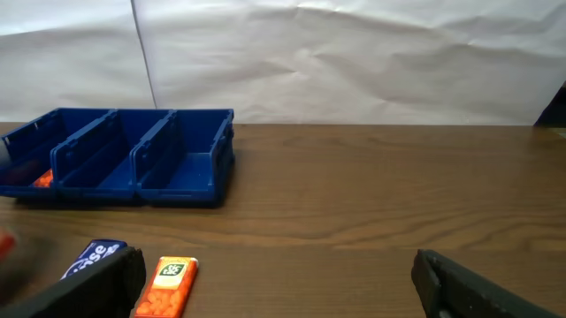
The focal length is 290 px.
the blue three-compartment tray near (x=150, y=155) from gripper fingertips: 32.7 cm.
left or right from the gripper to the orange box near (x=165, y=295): Left.
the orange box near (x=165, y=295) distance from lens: 25.6 cm.
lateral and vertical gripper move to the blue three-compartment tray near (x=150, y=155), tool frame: 17.5 cm to the left / 9.7 cm down.
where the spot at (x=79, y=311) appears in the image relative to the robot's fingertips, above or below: Below.
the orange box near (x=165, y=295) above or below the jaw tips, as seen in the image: Below.
